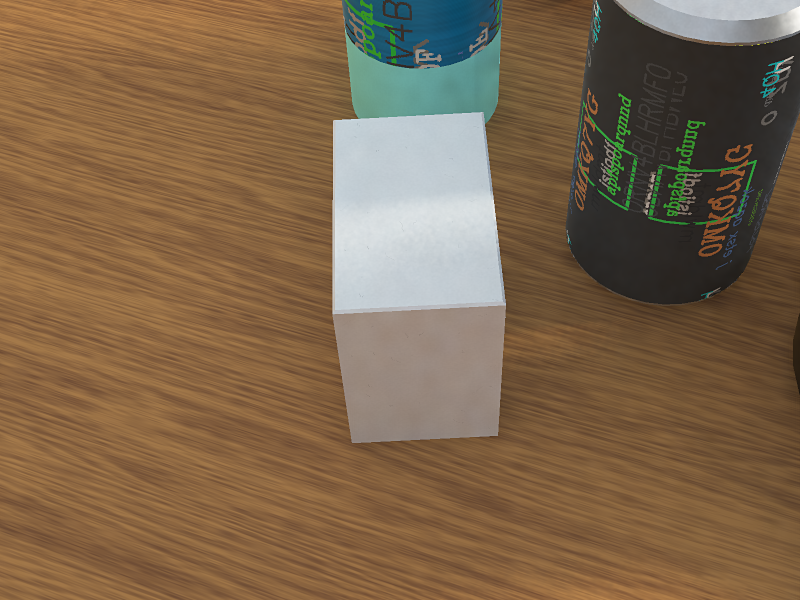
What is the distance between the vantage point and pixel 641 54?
0.30 m

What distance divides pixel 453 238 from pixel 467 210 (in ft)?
0.04

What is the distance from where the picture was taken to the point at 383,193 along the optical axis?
320 mm

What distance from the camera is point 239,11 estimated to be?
1.596 feet

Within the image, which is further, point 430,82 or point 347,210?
point 430,82

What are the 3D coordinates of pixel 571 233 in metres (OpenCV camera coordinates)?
(0.060, -0.023, 0.385)

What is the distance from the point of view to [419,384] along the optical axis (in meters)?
0.33

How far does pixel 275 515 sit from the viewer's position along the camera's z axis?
33.8 centimetres

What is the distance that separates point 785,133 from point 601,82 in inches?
2.23

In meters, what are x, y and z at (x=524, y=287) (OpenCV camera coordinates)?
(0.044, -0.004, 0.387)

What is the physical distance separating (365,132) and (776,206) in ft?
0.54

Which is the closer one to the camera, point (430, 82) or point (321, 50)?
point (430, 82)

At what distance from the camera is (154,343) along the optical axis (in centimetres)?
37.9

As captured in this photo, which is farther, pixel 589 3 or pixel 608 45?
pixel 589 3

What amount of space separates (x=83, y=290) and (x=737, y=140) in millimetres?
229

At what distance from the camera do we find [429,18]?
38.1 centimetres

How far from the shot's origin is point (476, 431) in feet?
1.14

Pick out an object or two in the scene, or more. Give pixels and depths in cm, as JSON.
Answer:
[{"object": "box", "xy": [417, 277], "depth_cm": 30.1}]
